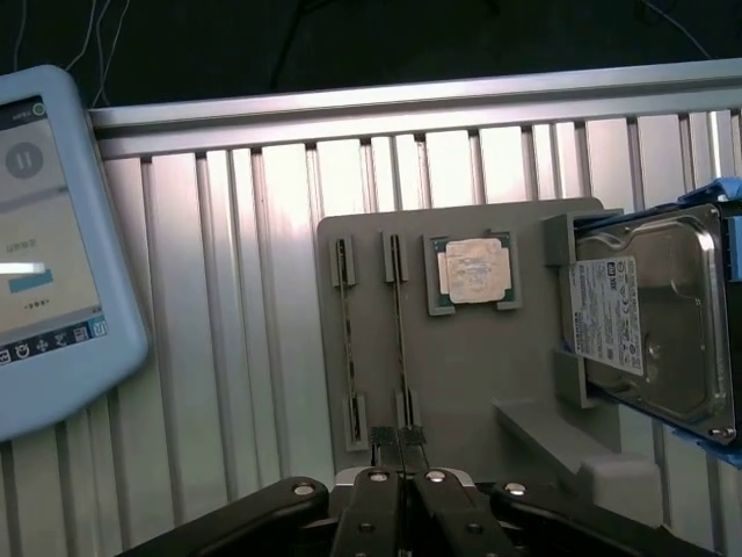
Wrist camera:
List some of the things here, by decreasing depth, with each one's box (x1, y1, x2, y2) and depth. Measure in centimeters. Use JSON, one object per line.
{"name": "computer processor chip", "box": [432, 232, 515, 306], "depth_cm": 31.2}
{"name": "light blue tablet", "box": [0, 66, 148, 441], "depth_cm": 29.2}
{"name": "silver hard drive", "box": [561, 204, 736, 444], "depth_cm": 21.0}

